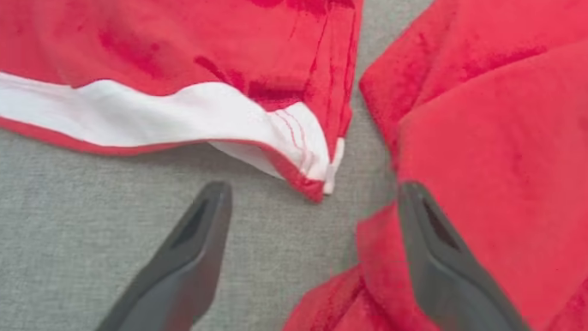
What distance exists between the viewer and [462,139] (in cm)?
16.9

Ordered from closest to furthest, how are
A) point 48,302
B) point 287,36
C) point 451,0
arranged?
1. point 48,302
2. point 451,0
3. point 287,36

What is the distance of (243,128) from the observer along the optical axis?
16.9 centimetres

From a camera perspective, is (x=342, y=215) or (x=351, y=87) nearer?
(x=342, y=215)

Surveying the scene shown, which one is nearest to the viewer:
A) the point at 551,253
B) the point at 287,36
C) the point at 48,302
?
the point at 551,253

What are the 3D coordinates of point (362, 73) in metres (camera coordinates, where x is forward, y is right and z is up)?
(0.237, 0.039, 0.052)

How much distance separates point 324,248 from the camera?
0.193 m

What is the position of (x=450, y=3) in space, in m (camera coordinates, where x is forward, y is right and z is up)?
(0.215, 0.081, 0.084)

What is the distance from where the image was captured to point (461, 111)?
0.172 m

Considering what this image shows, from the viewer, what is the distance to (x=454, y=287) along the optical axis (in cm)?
7.4

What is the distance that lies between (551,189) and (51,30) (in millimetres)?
249

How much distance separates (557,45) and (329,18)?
0.121 m

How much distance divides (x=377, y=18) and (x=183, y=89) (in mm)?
138

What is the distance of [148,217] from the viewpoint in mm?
202

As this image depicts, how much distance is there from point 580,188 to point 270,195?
13.7 centimetres

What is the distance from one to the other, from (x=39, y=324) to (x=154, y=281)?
0.146 metres

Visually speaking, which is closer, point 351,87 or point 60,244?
point 60,244

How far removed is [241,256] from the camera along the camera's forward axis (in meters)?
0.192

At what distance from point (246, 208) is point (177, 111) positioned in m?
0.057

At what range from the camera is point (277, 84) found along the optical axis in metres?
0.202

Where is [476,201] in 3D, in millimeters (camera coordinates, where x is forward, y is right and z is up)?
(164, 72, -14)

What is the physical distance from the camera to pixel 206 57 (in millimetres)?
186
